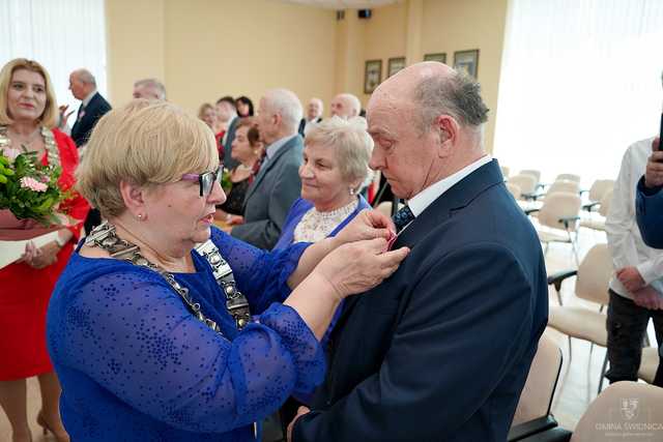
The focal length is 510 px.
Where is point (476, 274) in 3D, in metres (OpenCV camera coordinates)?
(0.29, 0.11, 1.03)

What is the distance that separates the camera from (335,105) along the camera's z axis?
20.8 ft

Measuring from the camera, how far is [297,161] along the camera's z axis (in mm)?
2820

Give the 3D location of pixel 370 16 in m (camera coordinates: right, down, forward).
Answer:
(0.83, -4.38, 10.82)

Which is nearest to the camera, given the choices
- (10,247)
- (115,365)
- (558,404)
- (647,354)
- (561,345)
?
(115,365)

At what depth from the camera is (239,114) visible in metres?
7.65

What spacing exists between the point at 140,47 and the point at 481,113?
28.1 ft

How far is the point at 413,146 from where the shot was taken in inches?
47.2

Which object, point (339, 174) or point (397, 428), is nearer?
point (397, 428)

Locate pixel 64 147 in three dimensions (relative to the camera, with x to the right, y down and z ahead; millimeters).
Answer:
(-1384, -382, 2627)

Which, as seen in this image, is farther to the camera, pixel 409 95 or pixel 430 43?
pixel 430 43

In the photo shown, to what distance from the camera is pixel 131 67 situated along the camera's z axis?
8438mm

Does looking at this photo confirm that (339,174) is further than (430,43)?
No

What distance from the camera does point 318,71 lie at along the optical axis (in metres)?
11.2

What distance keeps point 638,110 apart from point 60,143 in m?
7.34

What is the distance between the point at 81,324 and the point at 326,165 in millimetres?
1438

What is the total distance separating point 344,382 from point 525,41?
27.8ft

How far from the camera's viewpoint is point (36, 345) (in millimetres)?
2334

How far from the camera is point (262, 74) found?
34.1 ft

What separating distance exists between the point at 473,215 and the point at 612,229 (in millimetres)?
1908

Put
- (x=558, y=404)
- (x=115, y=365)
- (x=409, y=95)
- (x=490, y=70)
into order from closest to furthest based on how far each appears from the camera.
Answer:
(x=115, y=365), (x=409, y=95), (x=558, y=404), (x=490, y=70)

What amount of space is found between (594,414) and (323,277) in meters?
1.00

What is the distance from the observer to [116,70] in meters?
8.27
